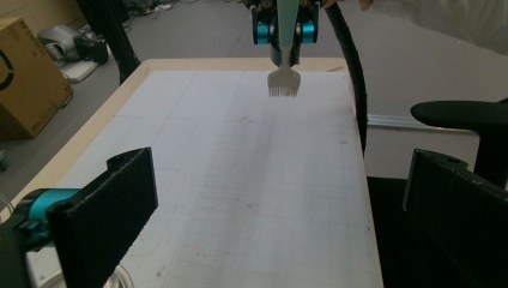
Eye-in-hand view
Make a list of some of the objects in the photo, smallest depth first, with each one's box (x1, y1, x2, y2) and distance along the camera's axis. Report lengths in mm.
- black office chair: [373, 150, 508, 288]; 93 mm
- black office chair: [411, 100, 508, 188]; 450 mm
- black office chair: [78, 0, 140, 84]; 1245 mm
- brown cardboard box: [0, 18, 72, 140]; 1562 mm

